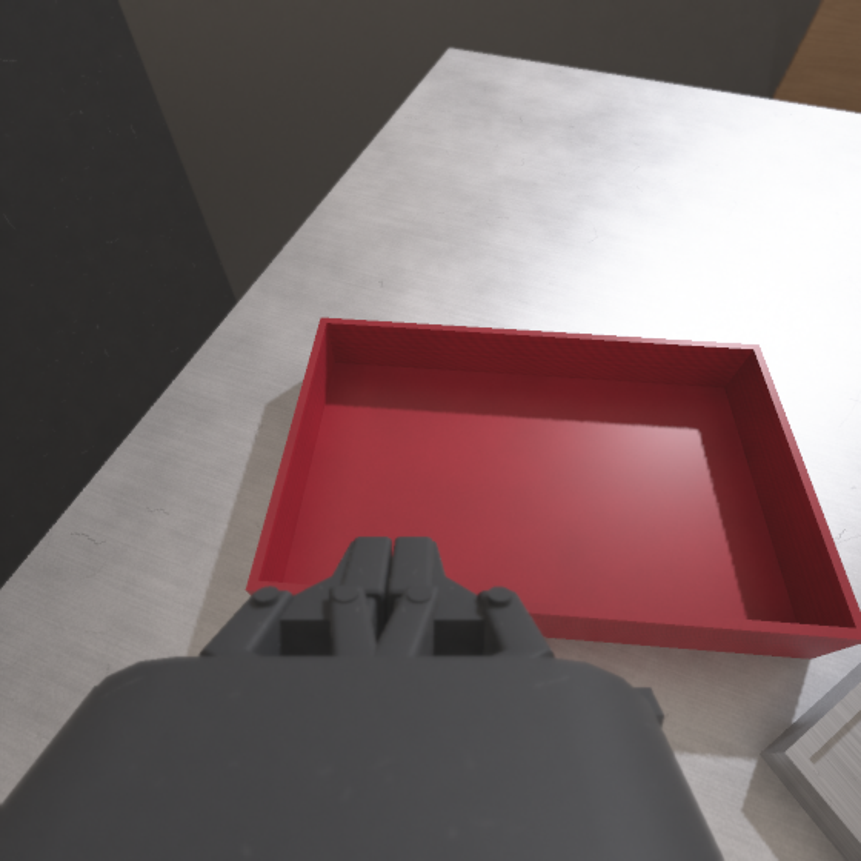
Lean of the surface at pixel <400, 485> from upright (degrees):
90 deg
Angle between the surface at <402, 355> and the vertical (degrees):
0 deg
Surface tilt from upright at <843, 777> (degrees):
90 deg
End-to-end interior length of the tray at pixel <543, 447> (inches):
6.8 inches
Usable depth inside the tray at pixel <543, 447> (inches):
1.0 inches
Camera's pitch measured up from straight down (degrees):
34 deg
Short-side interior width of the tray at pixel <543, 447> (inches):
4.2 inches
